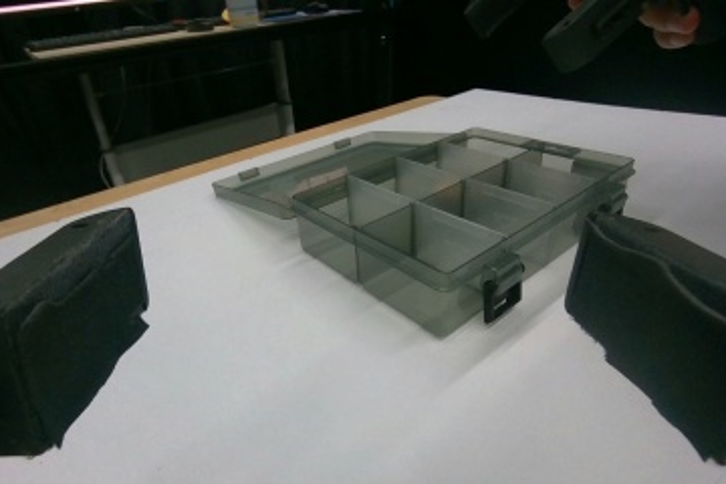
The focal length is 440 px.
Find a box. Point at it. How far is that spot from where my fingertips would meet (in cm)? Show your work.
Where the fingertips would meet: pixel (364, 267), depth: about 11.2 cm
Box: pixel (442, 220), depth: about 24.8 cm
Forward = object depth - fingertip depth = 24.8 - 11.2 = 13.6 cm
Right of the fingertips: about 5.8 cm
Down from the fingertips: about -1.8 cm
Straight-line distance = sqrt(forward^2 + right^2 + down^2) = sqrt(13.6^2 + 5.8^2 + (-1.8)^2) = 14.9 cm
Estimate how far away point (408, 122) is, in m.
0.56
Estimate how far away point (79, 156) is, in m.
1.55
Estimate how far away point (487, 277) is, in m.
0.21
